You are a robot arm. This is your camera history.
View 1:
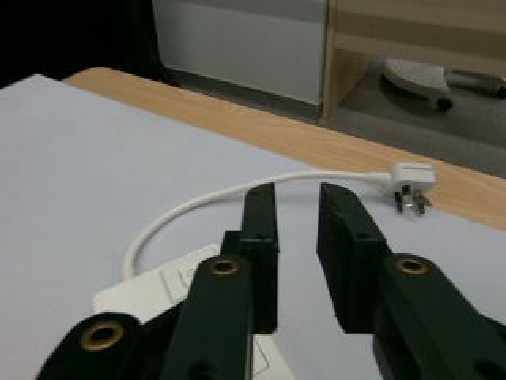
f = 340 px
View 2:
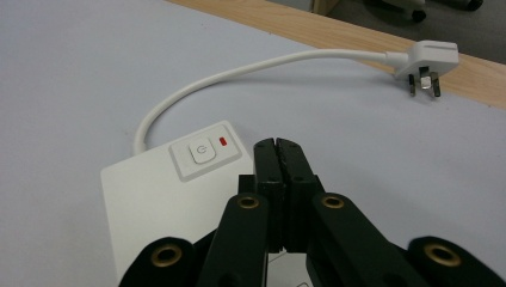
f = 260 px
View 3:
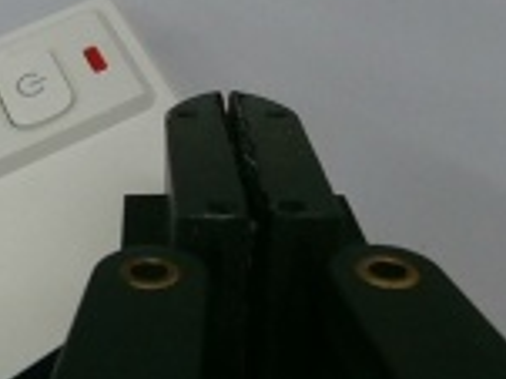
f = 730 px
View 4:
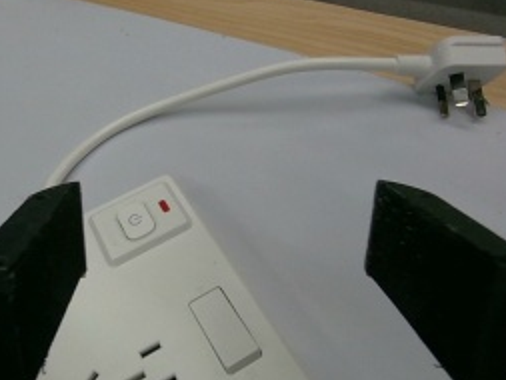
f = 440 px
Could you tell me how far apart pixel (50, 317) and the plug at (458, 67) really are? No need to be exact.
228 millimeters
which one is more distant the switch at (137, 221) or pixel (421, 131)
pixel (421, 131)
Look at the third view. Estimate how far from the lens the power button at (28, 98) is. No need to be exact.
135 millimeters
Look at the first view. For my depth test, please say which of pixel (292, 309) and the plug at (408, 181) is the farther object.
the plug at (408, 181)
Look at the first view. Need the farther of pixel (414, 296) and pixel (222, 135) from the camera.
pixel (222, 135)
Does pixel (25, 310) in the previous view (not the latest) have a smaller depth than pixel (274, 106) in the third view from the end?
yes
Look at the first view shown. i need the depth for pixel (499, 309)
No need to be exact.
214 millimeters
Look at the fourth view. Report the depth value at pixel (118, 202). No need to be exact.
186 millimeters
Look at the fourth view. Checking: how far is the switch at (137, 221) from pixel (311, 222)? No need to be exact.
82 millimeters
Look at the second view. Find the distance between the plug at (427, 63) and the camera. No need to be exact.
196 millimeters
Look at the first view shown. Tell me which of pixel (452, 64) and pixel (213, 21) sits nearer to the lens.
pixel (452, 64)
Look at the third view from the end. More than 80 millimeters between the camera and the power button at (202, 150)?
yes
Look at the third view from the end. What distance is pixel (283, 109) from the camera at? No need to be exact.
209 millimeters
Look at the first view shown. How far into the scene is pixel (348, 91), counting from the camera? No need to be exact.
1686 millimeters
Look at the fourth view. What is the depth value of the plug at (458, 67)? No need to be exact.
234 millimeters
